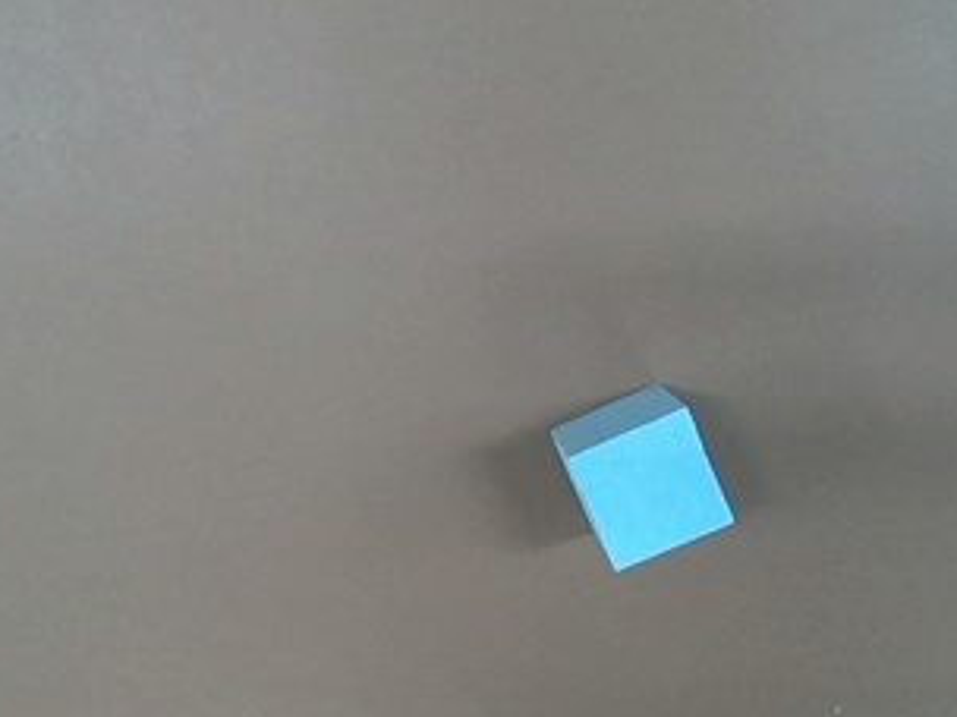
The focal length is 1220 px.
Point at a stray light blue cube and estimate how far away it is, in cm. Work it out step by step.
Position in the image: (637, 457)
Endpoints: (583, 502), (704, 449)
Span in the image = sqrt((704 - 583)^2 + (502 - 449)^2) = 132 px
Physical span: about 6.0 cm
Depth = focal length * physical span / span in the image = 1220 * 6.0 / 132 = 55.5 cm
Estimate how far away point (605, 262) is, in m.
0.604
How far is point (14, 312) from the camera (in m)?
0.615
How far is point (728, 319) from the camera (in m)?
0.608
